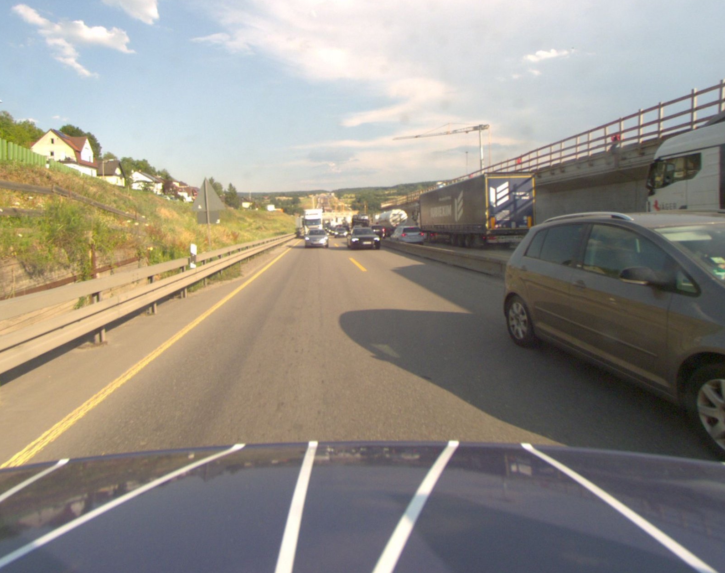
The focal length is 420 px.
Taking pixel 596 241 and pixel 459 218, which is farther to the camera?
pixel 459 218

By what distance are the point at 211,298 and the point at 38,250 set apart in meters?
3.91

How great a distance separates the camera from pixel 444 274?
13.8 m

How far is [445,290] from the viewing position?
1063 centimetres

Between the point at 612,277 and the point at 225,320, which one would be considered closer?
the point at 612,277

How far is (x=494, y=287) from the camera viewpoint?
5.83m

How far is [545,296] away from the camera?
4.58m

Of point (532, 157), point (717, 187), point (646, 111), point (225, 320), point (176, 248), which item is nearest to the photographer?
point (225, 320)

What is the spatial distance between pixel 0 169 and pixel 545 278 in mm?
18405

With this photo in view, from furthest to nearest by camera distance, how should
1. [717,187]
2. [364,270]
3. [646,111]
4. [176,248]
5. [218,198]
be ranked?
[646,111], [176,248], [364,270], [218,198], [717,187]

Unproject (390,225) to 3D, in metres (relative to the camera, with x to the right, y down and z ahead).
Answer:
(3.22, -7.92, 53.26)

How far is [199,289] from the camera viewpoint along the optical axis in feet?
34.5

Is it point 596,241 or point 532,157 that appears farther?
point 532,157

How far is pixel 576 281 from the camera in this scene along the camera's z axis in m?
4.28

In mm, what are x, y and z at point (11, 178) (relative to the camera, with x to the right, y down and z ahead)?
(-12784, -3864, 13278)

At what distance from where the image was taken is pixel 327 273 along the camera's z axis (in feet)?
48.5

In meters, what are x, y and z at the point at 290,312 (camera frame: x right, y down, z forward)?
(-1.50, 0.48, 8.28)

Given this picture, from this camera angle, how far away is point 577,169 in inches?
995

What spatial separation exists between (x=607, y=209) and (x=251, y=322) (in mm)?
23870

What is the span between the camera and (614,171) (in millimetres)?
22357

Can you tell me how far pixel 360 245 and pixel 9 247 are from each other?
73.5 feet

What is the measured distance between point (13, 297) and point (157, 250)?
7.84 m

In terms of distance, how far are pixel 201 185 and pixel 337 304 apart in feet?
22.0
